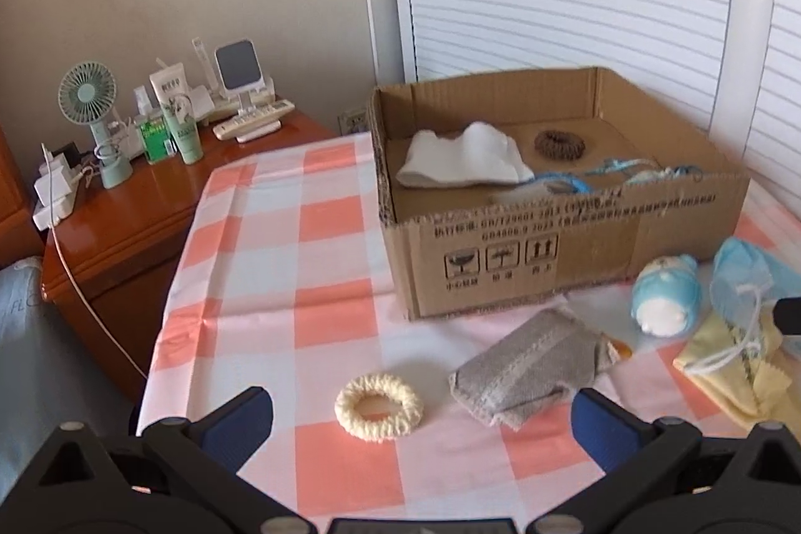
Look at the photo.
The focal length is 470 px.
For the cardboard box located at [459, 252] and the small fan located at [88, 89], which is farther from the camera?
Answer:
The more distant is the small fan.
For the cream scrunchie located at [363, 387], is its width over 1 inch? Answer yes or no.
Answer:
Yes.
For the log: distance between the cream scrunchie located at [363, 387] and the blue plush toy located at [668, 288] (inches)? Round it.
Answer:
About 7 inches apart.
